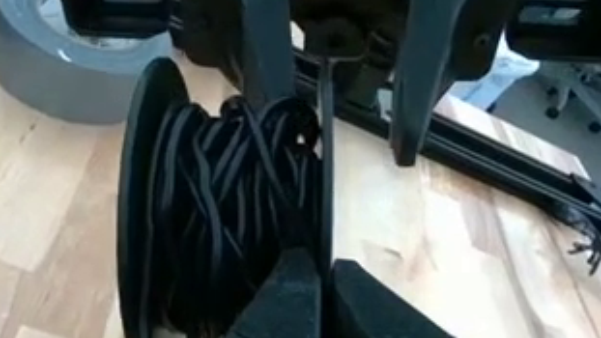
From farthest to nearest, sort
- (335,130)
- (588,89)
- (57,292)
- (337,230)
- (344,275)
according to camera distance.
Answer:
(588,89), (335,130), (337,230), (57,292), (344,275)

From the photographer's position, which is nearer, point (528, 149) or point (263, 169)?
point (263, 169)

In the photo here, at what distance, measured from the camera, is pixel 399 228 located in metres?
0.557

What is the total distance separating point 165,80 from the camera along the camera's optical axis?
0.131 metres

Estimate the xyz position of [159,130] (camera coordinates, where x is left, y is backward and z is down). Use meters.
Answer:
(0.028, -0.124, -0.008)

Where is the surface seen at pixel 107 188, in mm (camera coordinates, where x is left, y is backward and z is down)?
(132, -420, 13)

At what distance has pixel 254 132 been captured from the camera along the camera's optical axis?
0.397 feet

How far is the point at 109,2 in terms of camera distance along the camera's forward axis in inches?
7.85

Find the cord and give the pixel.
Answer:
(225, 201)

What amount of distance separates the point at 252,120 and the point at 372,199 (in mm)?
455

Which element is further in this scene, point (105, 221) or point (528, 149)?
point (528, 149)

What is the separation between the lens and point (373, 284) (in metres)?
0.094

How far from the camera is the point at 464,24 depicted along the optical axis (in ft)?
0.596

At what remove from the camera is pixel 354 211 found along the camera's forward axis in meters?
0.544

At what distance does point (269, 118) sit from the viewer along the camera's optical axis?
0.123 metres

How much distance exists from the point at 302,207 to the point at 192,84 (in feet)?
1.525
